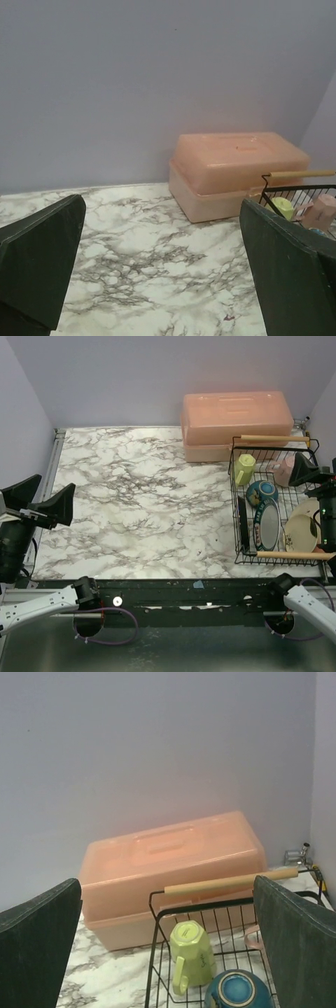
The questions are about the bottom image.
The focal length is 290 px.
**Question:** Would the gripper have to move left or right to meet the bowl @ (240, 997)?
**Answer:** right

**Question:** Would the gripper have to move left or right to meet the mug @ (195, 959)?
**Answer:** right

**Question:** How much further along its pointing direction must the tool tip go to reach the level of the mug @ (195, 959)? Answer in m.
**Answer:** That'd be 0.101 metres.

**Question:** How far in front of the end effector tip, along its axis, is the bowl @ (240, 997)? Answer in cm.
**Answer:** 3.2 centimetres forward.

